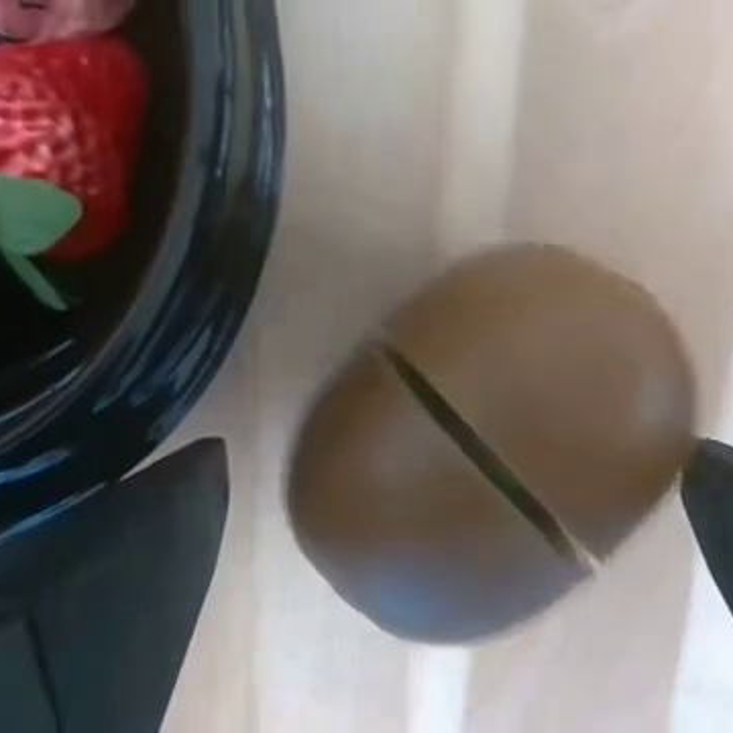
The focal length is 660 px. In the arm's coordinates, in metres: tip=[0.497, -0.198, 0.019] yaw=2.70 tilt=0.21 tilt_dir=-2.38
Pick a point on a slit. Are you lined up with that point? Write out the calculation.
Slit: at (493, 469)
Where the gripper would land: (442, 477)
Error right in the picture ≈ 0.004 m
Error up in the picture ≈ 0.006 m
Picture right, in the arm's axes = (cos(yaw), sin(yaw)) = (cos(2.70), sin(2.70)) = (-0.904, 0.427)
Picture up, in the arm's axes = (-sin(yaw), cos(yaw)) = (-0.427, -0.904)
Move = error right × picture right + error up × picture up = 0.004 × (-0.904, 0.427) + 0.006 × (-0.427, -0.904) = (-0.006, -0.004) m
Target = tip + move = (0.497, -0.198) + (-0.006, -0.004) = (0.491, -0.202) m
Distance to move = √((-0.006)² + (-0.004)²) = 0.007 m
Lined up (within 0.02 m)? 0.007 < 0.02, so yes
